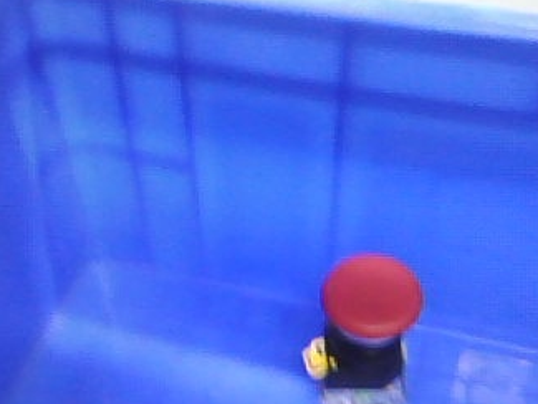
What's the actual width across the dark red domed button located at (371, 292), in mm? Just the number. -> 38
Guess how far the dark red domed button located at (371, 292) is from the lens. Use mm. Just the number. -> 312
